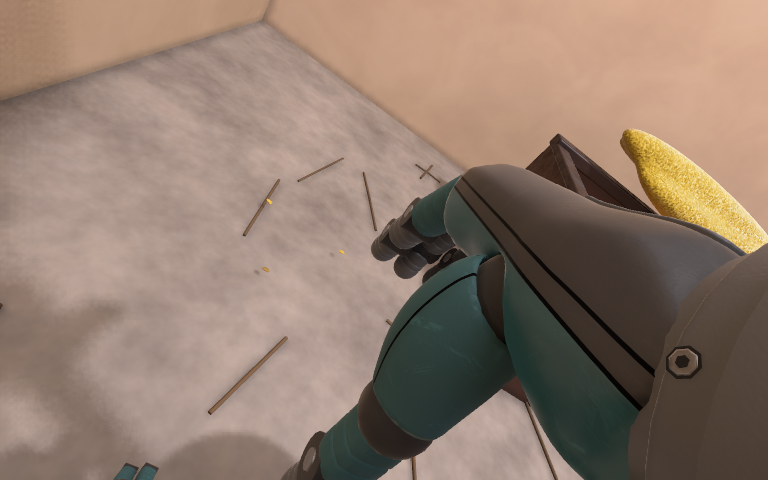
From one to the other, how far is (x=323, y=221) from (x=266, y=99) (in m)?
0.61

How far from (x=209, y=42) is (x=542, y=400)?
6.077ft

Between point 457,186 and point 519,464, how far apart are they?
1.19 meters

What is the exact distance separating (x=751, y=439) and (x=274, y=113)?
162.8cm

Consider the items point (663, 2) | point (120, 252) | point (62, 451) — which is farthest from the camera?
point (663, 2)

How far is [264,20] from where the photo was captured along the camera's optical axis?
6.591 ft

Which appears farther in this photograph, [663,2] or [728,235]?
[663,2]

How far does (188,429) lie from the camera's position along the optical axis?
2.325ft

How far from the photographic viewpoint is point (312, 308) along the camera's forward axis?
103.5 centimetres

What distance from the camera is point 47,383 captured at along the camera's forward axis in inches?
25.18

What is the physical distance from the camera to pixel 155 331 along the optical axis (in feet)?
2.57

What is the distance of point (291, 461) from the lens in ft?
2.53

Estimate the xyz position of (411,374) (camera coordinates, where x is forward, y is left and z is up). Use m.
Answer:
(0.094, -0.006, -0.031)

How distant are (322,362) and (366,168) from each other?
912mm

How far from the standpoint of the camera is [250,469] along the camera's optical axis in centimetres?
72.4

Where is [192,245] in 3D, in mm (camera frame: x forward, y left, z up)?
(952, 446, -13)

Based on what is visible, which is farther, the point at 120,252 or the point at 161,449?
the point at 120,252

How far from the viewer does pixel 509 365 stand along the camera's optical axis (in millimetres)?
88

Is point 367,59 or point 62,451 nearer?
point 62,451

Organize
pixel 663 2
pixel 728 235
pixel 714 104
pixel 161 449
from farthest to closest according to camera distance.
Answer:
1. pixel 714 104
2. pixel 663 2
3. pixel 728 235
4. pixel 161 449

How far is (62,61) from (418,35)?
1.42 meters

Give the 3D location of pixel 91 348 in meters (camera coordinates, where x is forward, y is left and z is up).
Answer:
(0.704, 0.503, -0.187)

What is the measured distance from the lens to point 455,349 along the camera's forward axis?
3.46 inches
